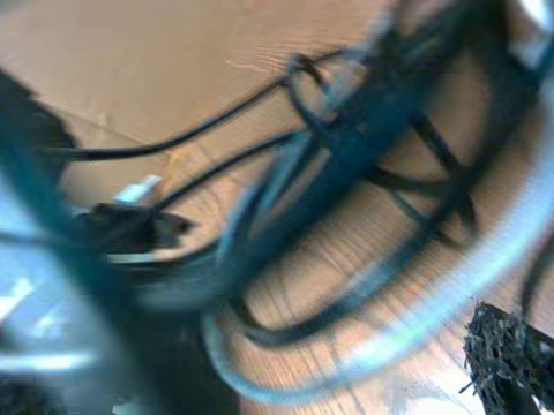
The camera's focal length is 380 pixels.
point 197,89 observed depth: 92 cm.
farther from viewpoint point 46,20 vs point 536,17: Point 46,20.
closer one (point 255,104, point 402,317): Point 402,317.
